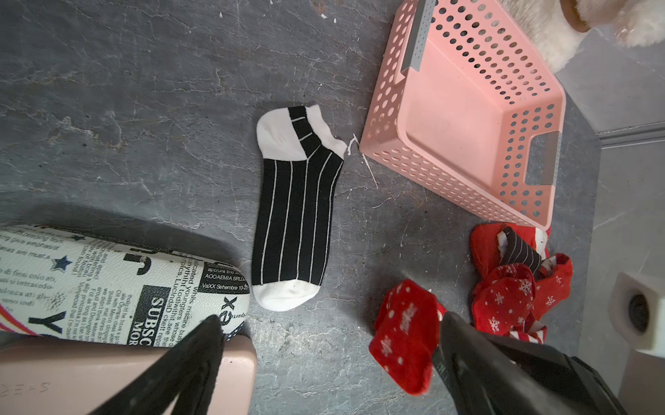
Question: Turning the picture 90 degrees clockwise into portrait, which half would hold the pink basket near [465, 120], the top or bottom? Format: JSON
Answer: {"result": "bottom"}

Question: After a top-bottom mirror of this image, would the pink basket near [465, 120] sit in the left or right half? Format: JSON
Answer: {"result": "right"}

